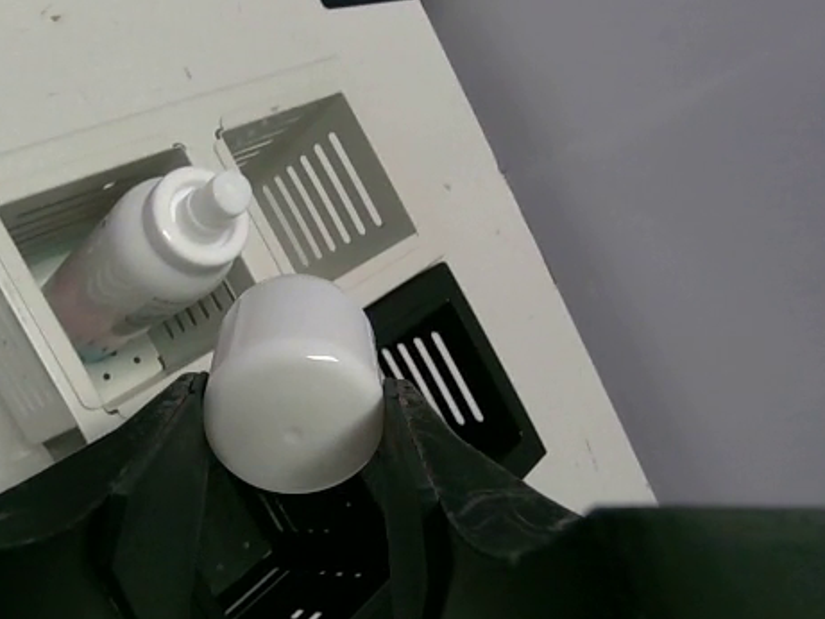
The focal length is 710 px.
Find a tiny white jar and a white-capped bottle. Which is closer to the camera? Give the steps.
Tiny white jar: at (294, 380), depth ≈ 13.0 cm
White-capped bottle: at (147, 251), depth ≈ 22.4 cm
Depths: 13.0 < 22.4
Answer: tiny white jar
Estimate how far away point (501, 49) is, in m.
0.608
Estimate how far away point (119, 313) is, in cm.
25.6
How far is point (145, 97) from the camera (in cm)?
41.2
